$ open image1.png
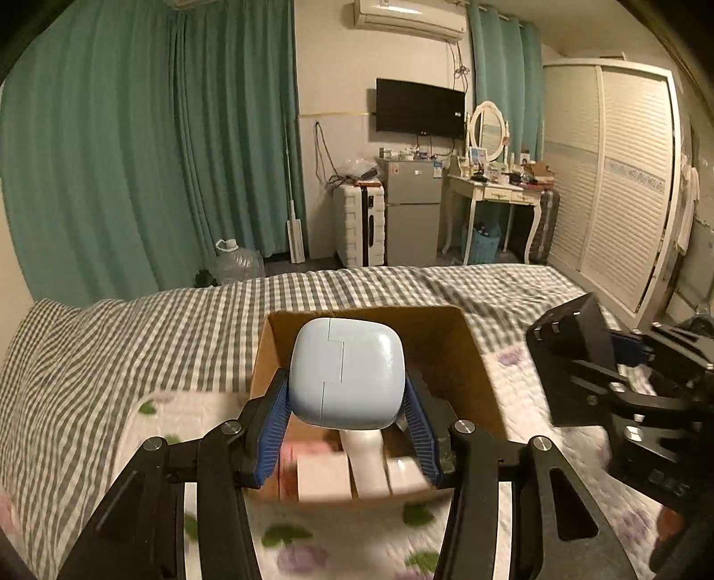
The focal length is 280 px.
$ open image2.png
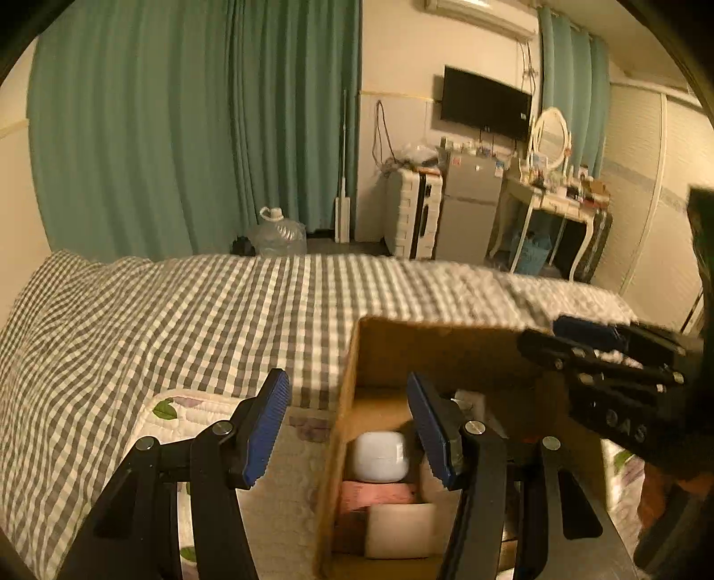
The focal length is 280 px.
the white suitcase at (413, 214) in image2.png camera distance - 157.6 centimeters.
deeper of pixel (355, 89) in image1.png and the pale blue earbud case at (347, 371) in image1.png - Pixel (355, 89) in image1.png.
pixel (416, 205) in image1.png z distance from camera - 173.4 centimeters.
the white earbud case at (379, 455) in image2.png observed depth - 21.4 centimeters.
